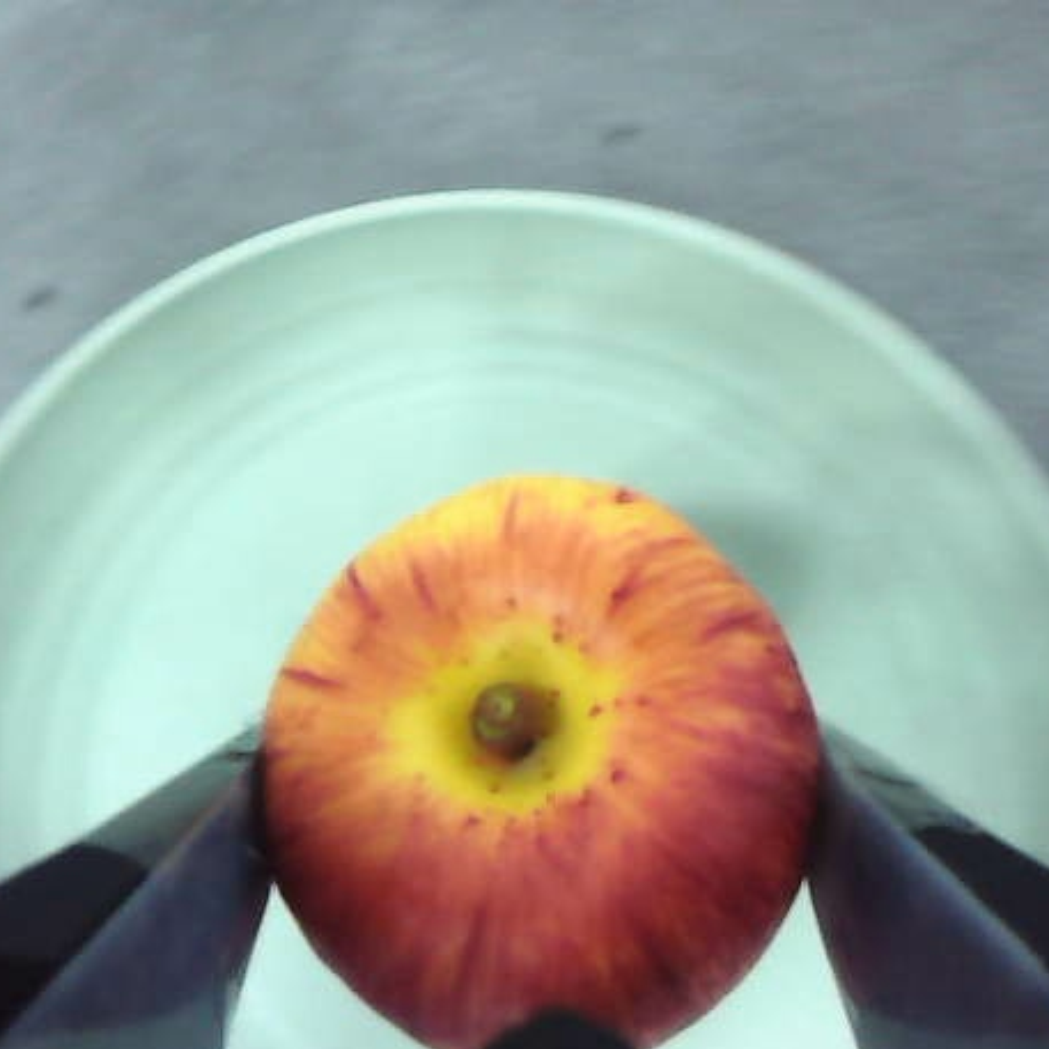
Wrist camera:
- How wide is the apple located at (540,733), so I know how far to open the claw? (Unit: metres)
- Roughly 0.060 metres
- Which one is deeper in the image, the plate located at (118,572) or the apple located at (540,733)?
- The plate
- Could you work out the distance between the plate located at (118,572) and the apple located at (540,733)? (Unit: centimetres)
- Roughly 11.8 centimetres
